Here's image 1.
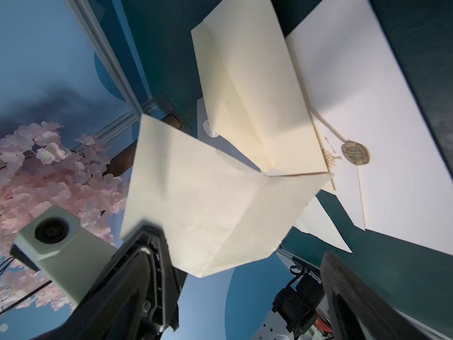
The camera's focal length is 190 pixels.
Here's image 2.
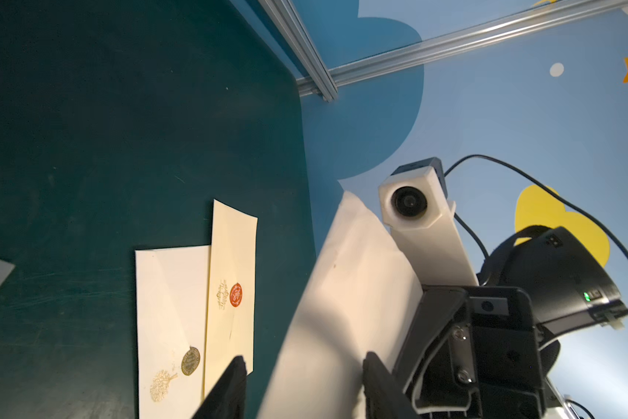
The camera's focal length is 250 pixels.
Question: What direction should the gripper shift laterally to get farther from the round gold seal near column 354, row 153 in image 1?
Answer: Left.

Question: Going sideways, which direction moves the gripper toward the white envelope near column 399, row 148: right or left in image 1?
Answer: Right.

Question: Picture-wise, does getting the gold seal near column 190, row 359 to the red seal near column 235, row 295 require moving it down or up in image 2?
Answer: Up.

